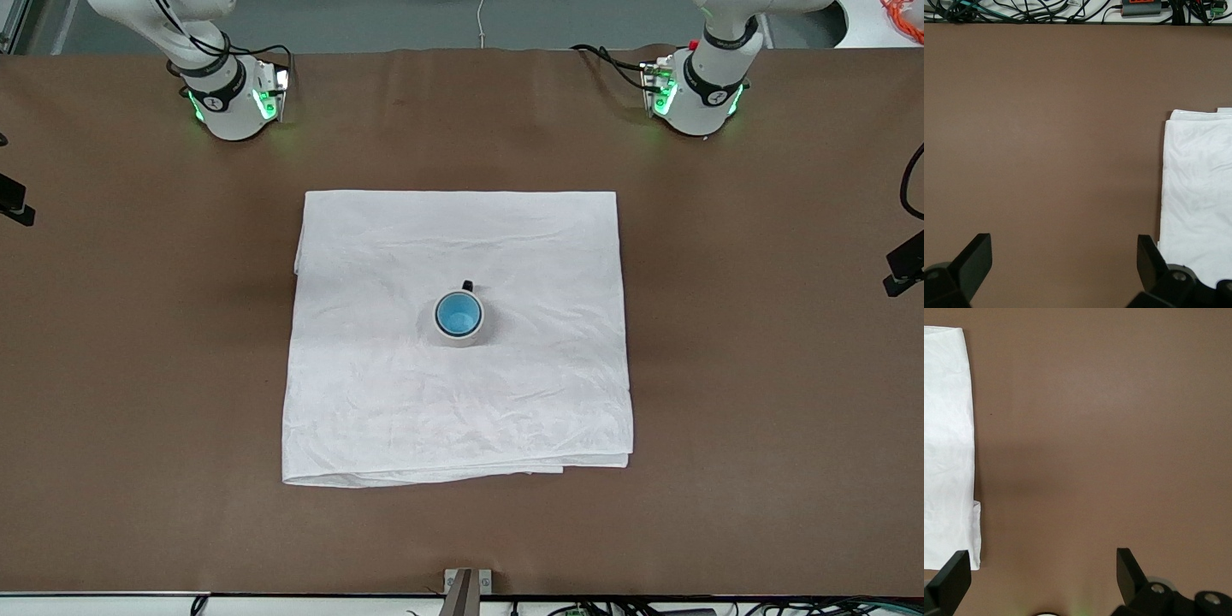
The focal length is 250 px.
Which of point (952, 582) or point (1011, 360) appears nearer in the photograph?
point (952, 582)

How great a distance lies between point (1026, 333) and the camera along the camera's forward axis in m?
0.552

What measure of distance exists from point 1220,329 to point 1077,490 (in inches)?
19.31

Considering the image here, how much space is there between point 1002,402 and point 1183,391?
1.397ft

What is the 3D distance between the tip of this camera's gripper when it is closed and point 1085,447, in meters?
0.457

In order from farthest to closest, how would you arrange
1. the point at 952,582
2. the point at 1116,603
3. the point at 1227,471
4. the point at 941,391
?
1. the point at 1116,603
2. the point at 1227,471
3. the point at 941,391
4. the point at 952,582

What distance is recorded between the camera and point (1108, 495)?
0.633m

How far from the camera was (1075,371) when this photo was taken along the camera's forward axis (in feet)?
1.884

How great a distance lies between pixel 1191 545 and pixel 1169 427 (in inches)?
12.52

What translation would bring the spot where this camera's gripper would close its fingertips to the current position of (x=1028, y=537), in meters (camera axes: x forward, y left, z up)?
(0.479, 0.106, -0.139)

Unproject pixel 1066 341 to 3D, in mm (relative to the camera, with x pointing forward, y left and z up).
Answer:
(561, 27, 274)

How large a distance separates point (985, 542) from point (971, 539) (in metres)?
0.043

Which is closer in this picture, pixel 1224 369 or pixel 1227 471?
pixel 1224 369

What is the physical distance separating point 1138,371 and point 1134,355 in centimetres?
3.7

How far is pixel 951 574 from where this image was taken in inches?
4.65

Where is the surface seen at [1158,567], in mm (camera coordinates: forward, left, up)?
(679, -215, -284)

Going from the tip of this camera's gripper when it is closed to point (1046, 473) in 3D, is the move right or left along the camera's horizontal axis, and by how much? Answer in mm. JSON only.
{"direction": "left", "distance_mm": 57}

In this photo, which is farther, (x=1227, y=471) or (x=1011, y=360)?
(x=1227, y=471)

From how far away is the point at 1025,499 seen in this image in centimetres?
62.2

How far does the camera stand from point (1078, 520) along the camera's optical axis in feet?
2.102

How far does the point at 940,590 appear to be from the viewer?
0.109 metres

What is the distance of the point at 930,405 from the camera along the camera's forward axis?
561 mm

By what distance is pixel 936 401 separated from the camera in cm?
56.1

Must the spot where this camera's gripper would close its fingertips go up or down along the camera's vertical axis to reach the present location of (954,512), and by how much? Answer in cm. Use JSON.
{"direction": "down", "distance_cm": 6.6}

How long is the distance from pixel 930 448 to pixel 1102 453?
421 mm

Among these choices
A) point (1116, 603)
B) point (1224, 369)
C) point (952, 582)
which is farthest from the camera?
point (1116, 603)

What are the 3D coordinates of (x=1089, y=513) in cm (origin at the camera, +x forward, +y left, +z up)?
(63.9, -2.9, -13.2)
